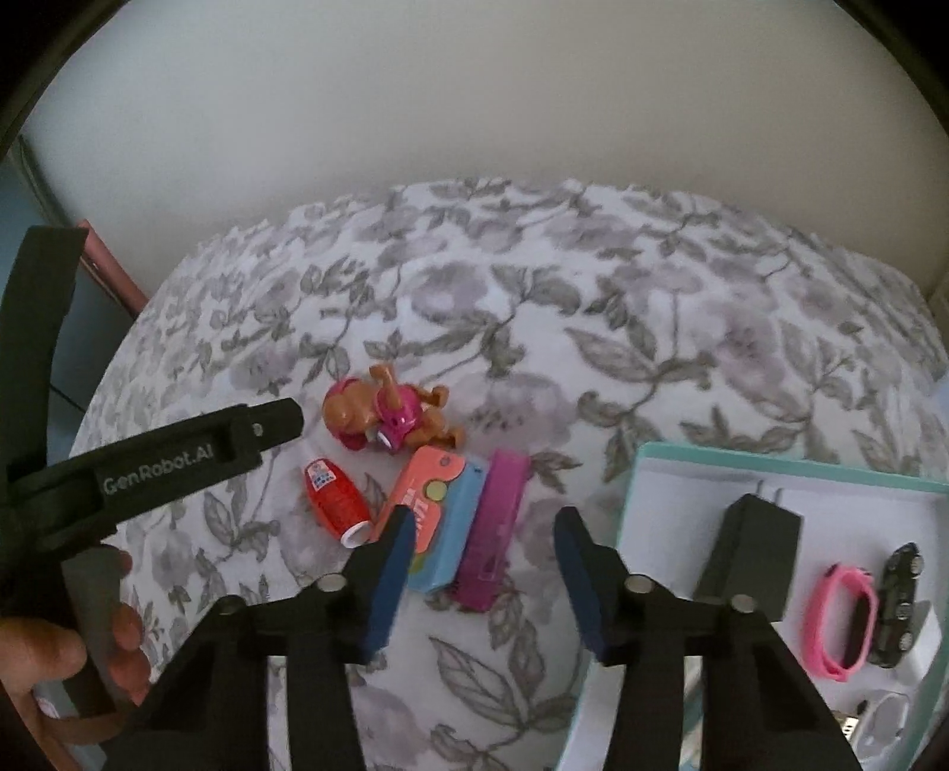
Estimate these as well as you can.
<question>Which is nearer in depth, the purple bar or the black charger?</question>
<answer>Going with the black charger.</answer>
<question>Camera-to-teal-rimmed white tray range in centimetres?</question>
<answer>The camera is 13.5 cm from the teal-rimmed white tray.</answer>
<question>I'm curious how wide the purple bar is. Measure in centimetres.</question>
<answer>Probably around 2.0 cm.</answer>
